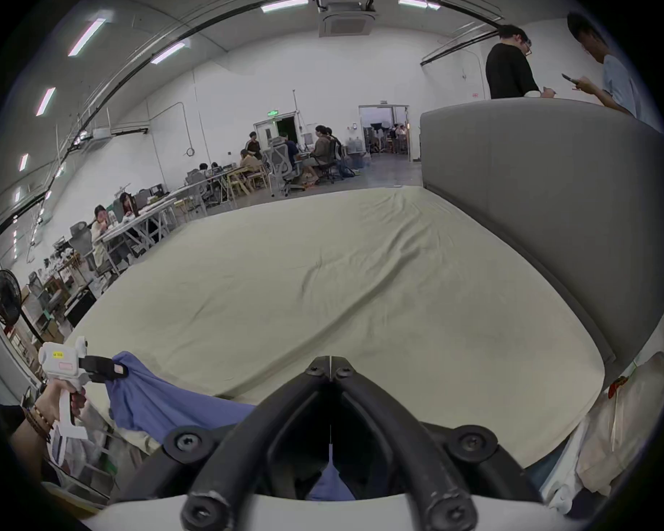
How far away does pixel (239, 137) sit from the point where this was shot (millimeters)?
5699 millimeters

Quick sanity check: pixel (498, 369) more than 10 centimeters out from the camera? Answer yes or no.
Yes

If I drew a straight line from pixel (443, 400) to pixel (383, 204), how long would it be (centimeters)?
94.2 centimeters

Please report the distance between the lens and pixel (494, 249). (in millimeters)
539 millimeters

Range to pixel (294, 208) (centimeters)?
117.4 centimeters

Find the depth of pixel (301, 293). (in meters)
0.509 meters

